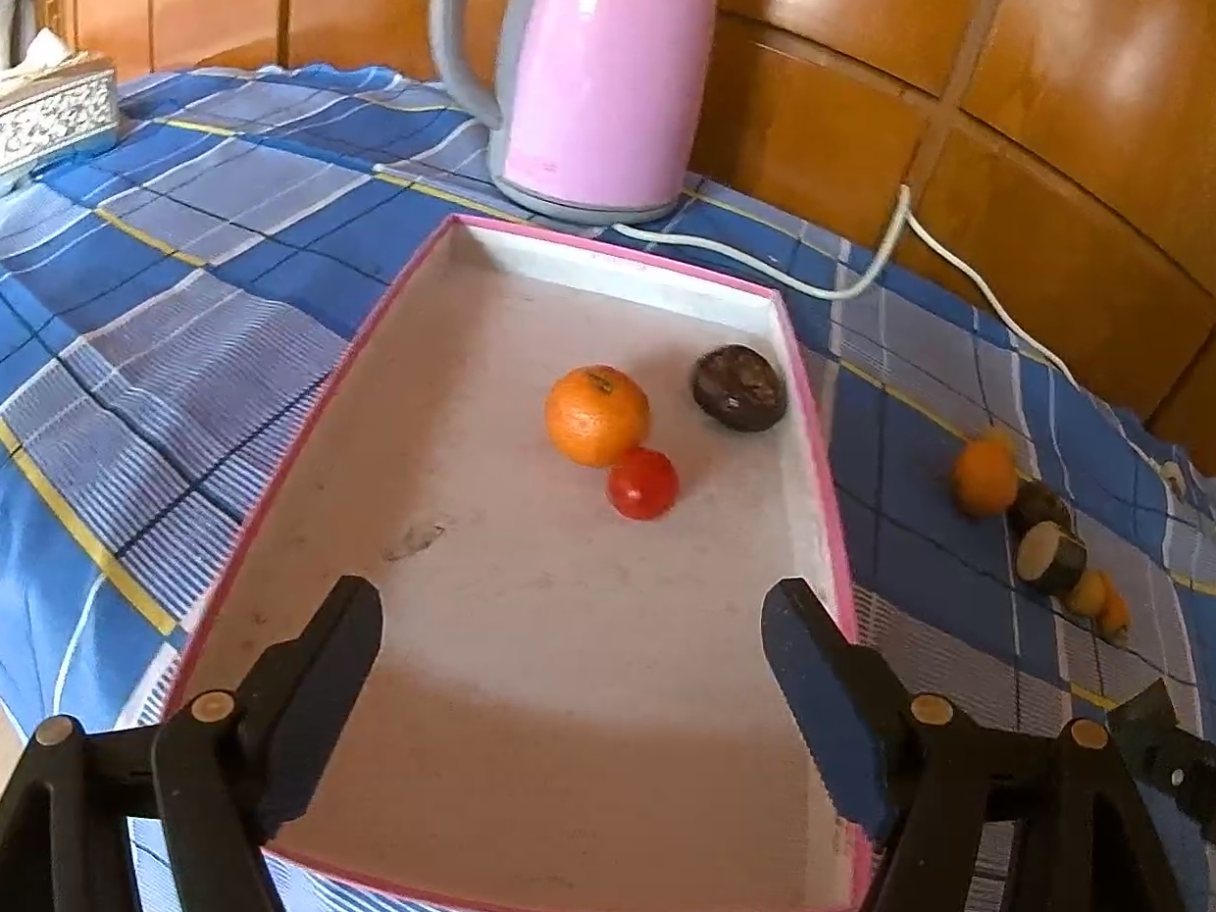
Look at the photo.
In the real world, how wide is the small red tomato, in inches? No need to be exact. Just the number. 1
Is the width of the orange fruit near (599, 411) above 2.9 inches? No.
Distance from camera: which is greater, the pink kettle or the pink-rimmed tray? pink kettle
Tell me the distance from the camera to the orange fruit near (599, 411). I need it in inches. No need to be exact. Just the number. 9
